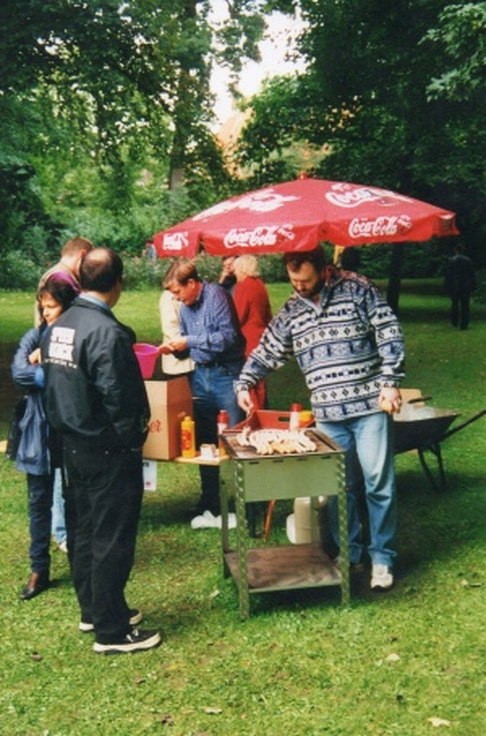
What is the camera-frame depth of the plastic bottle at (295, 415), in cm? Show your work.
Edges: (296, 403), (293, 430)
Physical size across the view: about 16.8 cm
Size in the image = sqrt((296 - 293)^2 + (430 - 403)^2) = 27 px
Focal length: about 960 px
Distance = focal length * physical size / size in the image = 960 * 16.8 / 27 = 597.3 cm
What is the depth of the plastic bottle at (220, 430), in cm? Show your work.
Edges: (223, 409), (222, 457)
Physical size across the view: about 31.6 cm
Size in the image = sqrt((223 - 222)^2 + (457 - 409)^2) = 48 px
Distance = focal length * physical size / size in the image = 960 * 31.6 / 48 = 632.0 cm
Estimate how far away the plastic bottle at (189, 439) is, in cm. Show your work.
Edges: (186, 415), (189, 458)
Physical size across the view: about 29.6 cm
Size in the image = sqrt((189 - 186)^2 + (458 - 415)^2) = 43 px
Distance = focal length * physical size / size in the image = 960 * 29.6 / 43 = 660.8 cm
